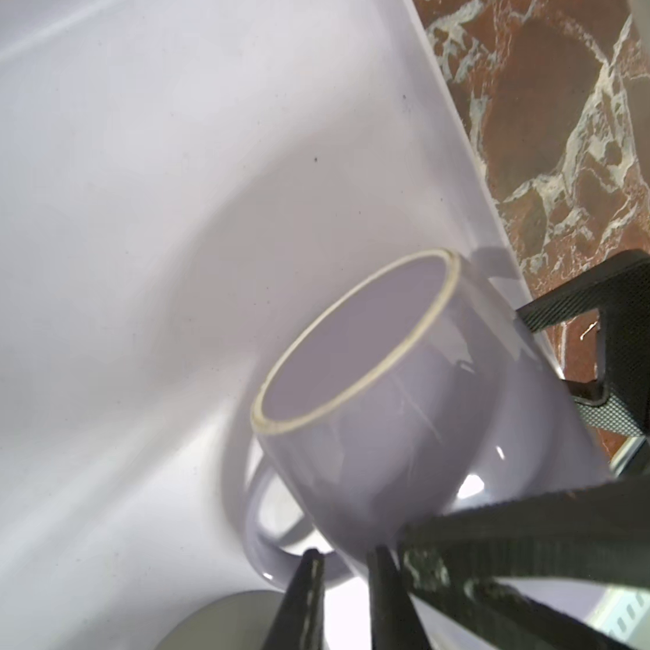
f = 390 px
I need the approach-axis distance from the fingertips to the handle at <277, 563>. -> ~4.4 cm
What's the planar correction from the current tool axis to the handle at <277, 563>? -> left by 2.7 cm / down by 5.6 cm
